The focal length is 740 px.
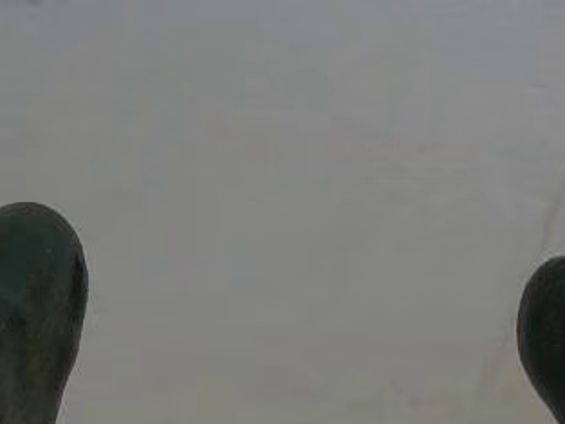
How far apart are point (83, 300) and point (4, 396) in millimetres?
32

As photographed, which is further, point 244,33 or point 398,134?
point 398,134

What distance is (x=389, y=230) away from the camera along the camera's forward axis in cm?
65.8

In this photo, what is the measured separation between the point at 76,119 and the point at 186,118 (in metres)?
0.078

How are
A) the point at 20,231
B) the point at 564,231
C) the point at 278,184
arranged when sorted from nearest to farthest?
the point at 20,231 < the point at 278,184 < the point at 564,231

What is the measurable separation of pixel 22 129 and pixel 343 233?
286 mm

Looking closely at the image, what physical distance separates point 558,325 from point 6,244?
0.234ft

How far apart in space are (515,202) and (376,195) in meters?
0.149

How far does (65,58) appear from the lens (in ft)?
1.569

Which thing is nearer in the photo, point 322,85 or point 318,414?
point 322,85

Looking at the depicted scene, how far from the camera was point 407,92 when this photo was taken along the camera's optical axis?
57.4cm

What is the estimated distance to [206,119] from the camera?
0.536 meters

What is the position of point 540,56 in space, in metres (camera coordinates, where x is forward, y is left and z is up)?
(0.591, -0.206, 0.124)

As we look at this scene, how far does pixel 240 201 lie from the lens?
58.9 centimetres

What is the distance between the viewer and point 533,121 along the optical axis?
63.0 cm

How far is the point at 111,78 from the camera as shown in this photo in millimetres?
495

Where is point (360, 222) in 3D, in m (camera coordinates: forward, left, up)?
(0.643, -0.067, -0.010)

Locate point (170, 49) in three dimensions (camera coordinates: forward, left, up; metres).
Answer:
(0.495, 0.077, 0.111)

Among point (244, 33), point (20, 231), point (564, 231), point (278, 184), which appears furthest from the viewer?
point (564, 231)

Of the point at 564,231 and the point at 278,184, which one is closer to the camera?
the point at 278,184

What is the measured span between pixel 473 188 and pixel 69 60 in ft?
1.209

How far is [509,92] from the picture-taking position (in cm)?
60.3

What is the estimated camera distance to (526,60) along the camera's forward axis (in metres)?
0.588
